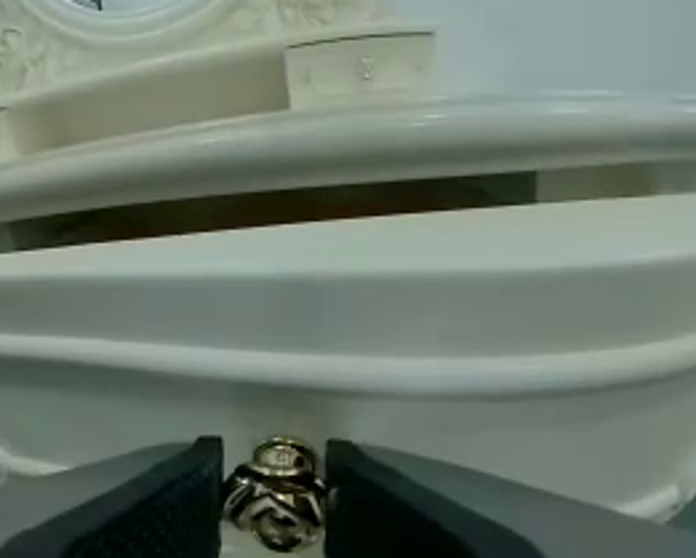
(1) camera to the small brass knob @ (276, 497) distance pls
No need to be exact.
Solution: I'd say 4 inches.
(2) Find the depth of the surface at (516, 76). No need to be exact.
Solution: The surface at (516, 76) sits about 21 inches away.
(3) From where this photo was taken, how far away is the surface at (329, 417)? No need to be exact.
Solution: 4 inches, roughly.
(4) Camera-wise, the surface at (294, 62) or the surface at (326, 415), which is closer?
Solution: The surface at (326, 415) is closer to the camera.
(5) How far is it from the small brass knob @ (276, 497) over to the surface at (329, 417)? No need to be exact.
Solution: Approximately 1 inch.
(6) Can you measure the surface at (409, 97) to the surface at (326, 415)? No need to be exact.
Solution: Approximately 16 inches.
